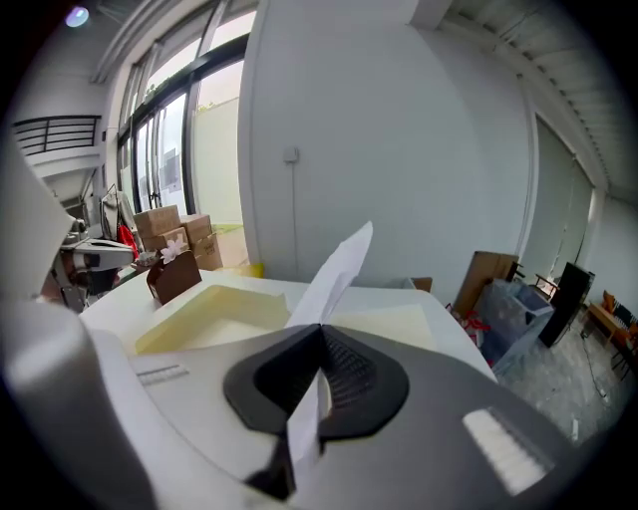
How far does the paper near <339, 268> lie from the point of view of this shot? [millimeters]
Around 145 millimeters
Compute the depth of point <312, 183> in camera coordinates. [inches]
Around 33.4 inches
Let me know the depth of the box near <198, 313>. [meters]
Around 0.282 meters
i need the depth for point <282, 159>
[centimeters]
Around 81.6 centimeters
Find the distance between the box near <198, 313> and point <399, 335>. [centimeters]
Around 42.1 centimeters
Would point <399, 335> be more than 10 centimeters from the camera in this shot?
Yep
